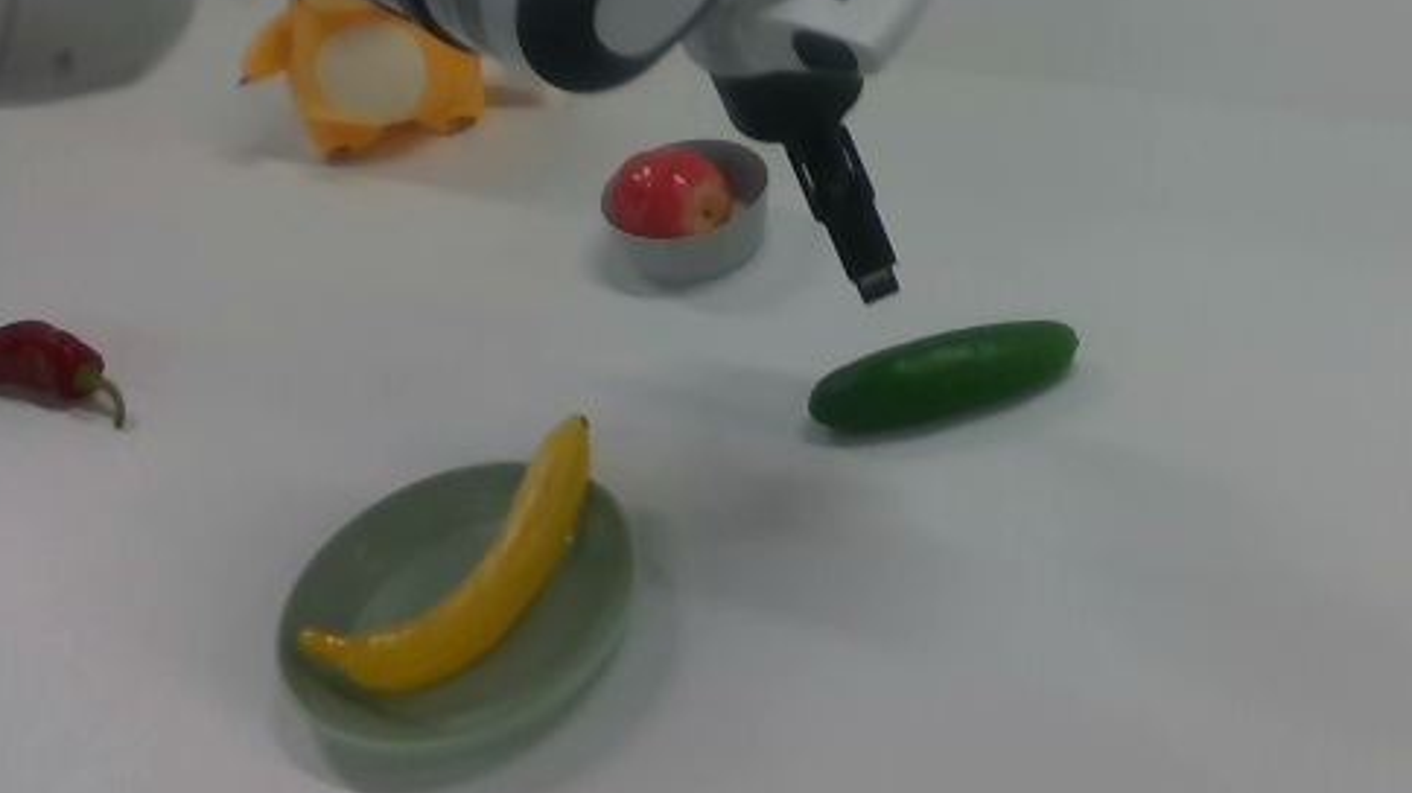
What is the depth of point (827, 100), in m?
0.880
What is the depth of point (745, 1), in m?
0.820
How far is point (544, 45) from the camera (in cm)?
74.0
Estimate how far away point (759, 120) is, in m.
0.883
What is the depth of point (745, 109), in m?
0.882
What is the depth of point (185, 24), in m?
0.623
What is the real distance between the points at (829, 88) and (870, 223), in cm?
7.1
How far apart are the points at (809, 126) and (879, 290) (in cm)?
11.2
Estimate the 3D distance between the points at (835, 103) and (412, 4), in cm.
21.6
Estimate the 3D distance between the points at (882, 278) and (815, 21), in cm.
17.9
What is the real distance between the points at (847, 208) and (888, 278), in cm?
7.2
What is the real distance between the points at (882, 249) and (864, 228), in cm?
1.7
